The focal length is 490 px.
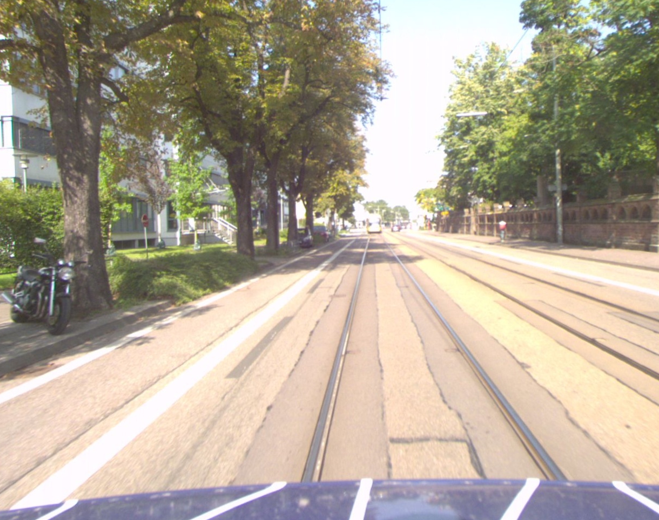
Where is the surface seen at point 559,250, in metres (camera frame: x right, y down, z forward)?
(11.23, -0.45, 22.96)

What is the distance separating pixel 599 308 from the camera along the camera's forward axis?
8.79m

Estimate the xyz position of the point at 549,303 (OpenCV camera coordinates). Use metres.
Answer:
(4.34, 0.85, 9.33)

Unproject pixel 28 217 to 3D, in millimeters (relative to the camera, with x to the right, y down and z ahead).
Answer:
(-10796, -1596, 18790)

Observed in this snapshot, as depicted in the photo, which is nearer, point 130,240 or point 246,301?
point 246,301

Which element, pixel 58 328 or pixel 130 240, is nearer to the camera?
pixel 58 328

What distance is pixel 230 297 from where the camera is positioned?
12427 mm

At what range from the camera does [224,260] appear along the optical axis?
1704 cm

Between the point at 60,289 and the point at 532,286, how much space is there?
390 inches

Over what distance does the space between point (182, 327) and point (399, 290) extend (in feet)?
17.3

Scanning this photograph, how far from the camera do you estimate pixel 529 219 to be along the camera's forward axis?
33.0m

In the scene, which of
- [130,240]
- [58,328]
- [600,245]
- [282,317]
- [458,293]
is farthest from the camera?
[130,240]

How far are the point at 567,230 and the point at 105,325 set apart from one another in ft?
79.1

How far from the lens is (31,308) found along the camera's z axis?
314 inches

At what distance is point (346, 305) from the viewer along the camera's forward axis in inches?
397

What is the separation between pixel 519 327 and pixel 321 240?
35668mm

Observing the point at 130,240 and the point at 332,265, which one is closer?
the point at 332,265

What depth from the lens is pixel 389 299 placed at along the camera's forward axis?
1078 cm

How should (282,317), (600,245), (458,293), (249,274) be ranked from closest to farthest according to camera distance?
(282,317) < (458,293) < (249,274) < (600,245)

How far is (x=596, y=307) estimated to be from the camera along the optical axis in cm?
873

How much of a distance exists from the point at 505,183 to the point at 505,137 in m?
4.46

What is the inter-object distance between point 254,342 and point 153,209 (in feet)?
119

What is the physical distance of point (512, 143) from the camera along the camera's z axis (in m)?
43.1
